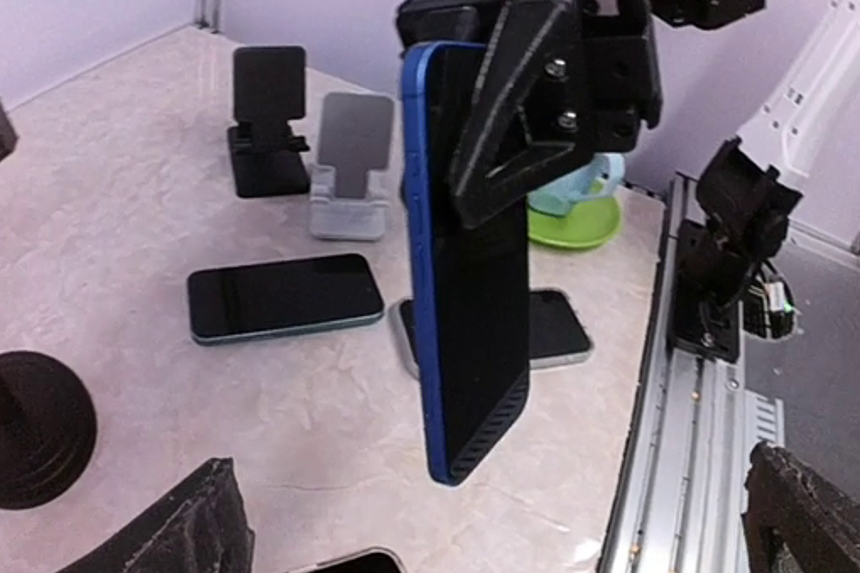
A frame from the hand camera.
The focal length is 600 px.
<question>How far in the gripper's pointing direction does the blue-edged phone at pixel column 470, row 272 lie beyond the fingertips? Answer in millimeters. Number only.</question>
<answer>96</answer>
